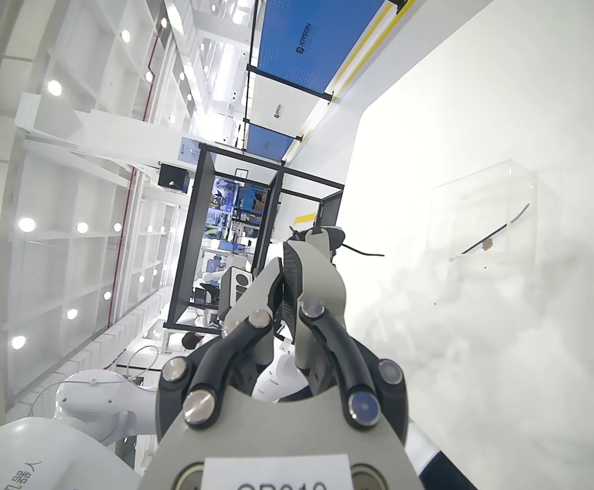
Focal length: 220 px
How distant is the point at (52, 241) from the point at (416, 238) (m)?
The distance is about 3.97 meters.
I'd like to know which is nearer the camera: the point at (472, 28) or the point at (166, 84).
The nearer one is the point at (472, 28).
If I'm looking through this camera, how far away is the point at (499, 135) (m)?
It's about 0.26 meters away.
What distance is there between the point at (166, 84) and the point at (252, 90) (m)?
Somewhere around 1.55 meters.
Give the 3D distance separating the point at (499, 135) and the point at (472, 28). (Unit: m)
Somewhere around 0.23 meters.
Depth reading at the point at (252, 90) (m)?
Depth: 3.48 meters.
Where along the depth axis is the point at (416, 238), counting from the camera (m)?
The point at (416, 238) sits about 0.36 meters away.
What's the distance to the point at (144, 19) from the camera position (m)?
It's about 2.99 meters away.
